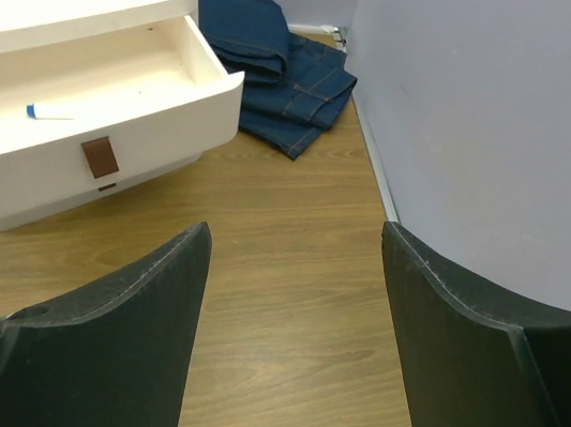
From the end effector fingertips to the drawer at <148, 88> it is three hundred thirty-eight millimetres.
